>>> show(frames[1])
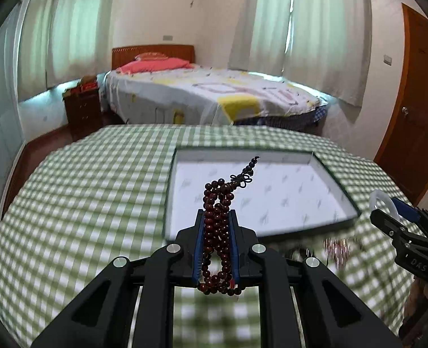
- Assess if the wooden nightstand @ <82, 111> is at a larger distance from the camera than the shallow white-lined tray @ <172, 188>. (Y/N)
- Y
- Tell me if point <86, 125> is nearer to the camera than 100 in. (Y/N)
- Y
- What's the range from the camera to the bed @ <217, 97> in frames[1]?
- 23.2 in
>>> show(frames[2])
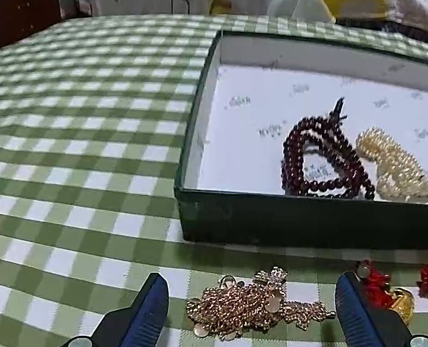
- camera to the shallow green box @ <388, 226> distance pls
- 5.4 in
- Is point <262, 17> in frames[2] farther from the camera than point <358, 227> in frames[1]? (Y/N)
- Y
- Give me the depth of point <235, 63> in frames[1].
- 74.0 in
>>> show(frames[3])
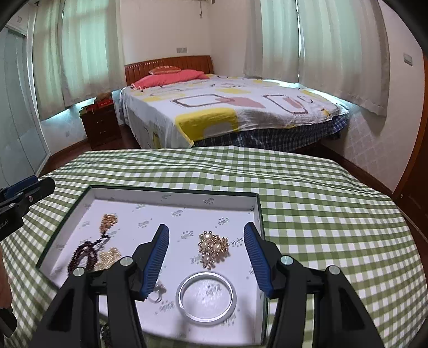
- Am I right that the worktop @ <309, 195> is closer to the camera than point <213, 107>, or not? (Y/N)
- Y
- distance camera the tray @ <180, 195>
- 10.7 in
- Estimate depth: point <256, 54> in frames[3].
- 60.9 in
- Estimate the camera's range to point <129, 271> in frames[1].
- 2.3 in
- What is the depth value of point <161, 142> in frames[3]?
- 24.5 in
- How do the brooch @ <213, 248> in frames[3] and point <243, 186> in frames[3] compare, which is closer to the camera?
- the brooch @ <213, 248> in frames[3]
